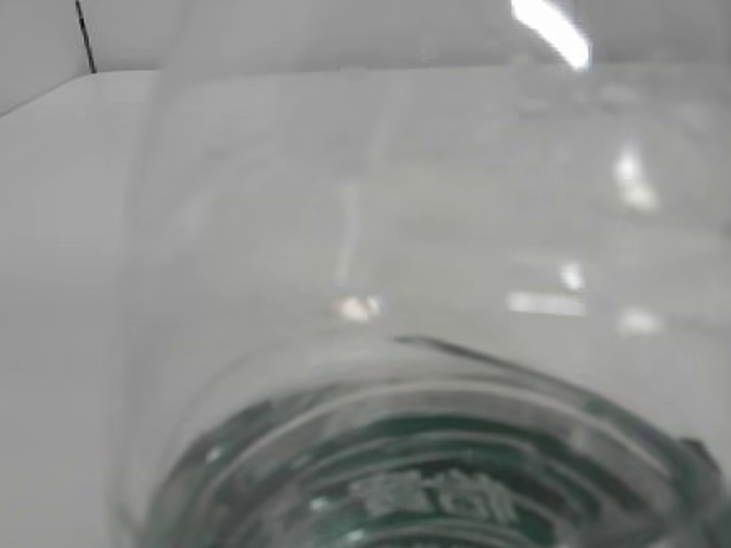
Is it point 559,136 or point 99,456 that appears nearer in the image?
point 99,456

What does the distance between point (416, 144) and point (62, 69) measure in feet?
1.173

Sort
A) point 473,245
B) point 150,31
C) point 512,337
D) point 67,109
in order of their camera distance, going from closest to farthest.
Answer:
point 512,337, point 473,245, point 67,109, point 150,31

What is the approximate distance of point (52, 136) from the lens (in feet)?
1.776

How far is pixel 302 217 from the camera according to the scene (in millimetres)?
385

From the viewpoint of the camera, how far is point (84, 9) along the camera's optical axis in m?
0.699

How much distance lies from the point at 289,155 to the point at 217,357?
7.39 inches

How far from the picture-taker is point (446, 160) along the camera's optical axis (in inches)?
16.98

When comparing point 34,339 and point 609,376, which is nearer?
point 609,376

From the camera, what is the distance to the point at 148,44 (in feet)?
2.303

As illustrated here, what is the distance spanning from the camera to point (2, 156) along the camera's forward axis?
50.9 cm

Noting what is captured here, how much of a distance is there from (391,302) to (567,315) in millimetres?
66

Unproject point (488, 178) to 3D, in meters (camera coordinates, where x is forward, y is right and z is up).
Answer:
(0.409, 0.062, 0.048)

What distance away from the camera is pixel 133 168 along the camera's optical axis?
0.471m

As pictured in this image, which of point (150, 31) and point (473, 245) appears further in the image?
point (150, 31)

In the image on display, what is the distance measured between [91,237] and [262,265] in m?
0.095

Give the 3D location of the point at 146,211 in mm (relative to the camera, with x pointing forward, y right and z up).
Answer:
(410, -106, 30)

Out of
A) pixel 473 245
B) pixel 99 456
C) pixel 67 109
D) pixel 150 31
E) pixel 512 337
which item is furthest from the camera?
pixel 150 31

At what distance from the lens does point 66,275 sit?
356 mm

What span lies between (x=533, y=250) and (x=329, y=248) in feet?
0.285

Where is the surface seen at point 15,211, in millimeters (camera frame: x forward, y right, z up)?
(426, -173, 31)

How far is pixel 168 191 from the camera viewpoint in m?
0.428
